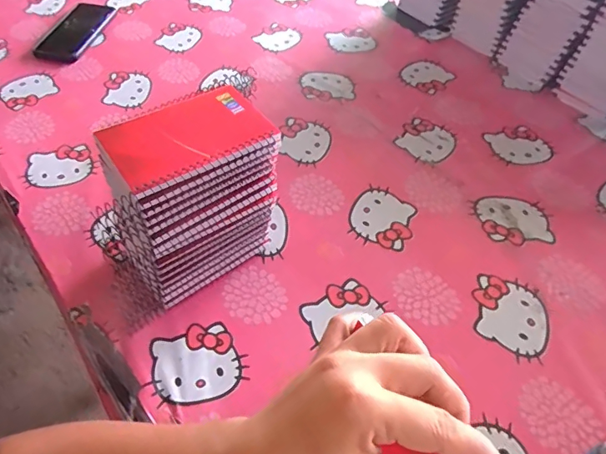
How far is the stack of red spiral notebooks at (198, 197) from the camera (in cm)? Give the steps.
Edges: (165, 104), (229, 272)
Physical size parallel to the image plane ≈ 17.0 cm
Size in pixels = √((229 − 165)² + (272 − 104)²) = 180 px
Focal length ≈ 480 px
Distance from the camera = focal length × physical size / size in pixels = 480 × 17.0 / 180 = 45.3 cm
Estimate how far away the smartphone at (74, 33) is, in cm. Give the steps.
Edges: (47, 61), (104, 5)
Physical size parallel to the image plane ≈ 13.4 cm
Size in pixels = √((104 − 47)² + (61 − 5)²) = 80 px
Distance from the camera = focal length × physical size / size in pixels = 480 × 13.4 / 80 = 80.4 cm
